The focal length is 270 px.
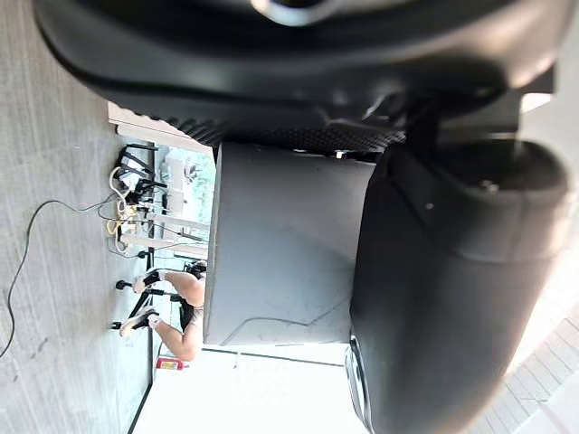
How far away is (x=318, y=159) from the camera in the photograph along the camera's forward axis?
3.18 inches

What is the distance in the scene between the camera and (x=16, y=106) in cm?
83.6

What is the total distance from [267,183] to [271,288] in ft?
0.099

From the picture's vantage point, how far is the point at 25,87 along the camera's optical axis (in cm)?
85.7

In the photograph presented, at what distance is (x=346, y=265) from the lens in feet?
0.256

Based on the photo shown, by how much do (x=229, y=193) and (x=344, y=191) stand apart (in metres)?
0.033

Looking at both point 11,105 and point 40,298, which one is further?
point 40,298

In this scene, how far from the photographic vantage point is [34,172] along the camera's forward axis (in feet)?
3.156

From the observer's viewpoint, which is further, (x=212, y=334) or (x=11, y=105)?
(x=11, y=105)

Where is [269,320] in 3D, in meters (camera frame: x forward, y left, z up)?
(0.077, 0.010, -0.026)

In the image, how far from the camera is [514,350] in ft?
0.160

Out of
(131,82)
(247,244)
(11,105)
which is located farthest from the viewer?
(11,105)

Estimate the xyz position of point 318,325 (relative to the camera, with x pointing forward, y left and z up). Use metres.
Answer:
(0.079, -0.005, -0.028)

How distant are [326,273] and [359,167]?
3.4 cm

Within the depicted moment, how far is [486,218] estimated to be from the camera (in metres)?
0.041

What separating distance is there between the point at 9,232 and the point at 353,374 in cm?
131.1

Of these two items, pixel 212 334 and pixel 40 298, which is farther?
pixel 40 298

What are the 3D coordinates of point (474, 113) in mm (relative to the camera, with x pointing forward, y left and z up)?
(46, -29, 20)

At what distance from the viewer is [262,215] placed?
75 millimetres

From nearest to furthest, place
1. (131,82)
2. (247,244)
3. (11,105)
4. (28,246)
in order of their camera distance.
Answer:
(131,82) < (247,244) < (11,105) < (28,246)

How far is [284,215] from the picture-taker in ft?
0.251

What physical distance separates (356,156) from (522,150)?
4.6 cm

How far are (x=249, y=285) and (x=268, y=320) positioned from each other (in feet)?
0.038
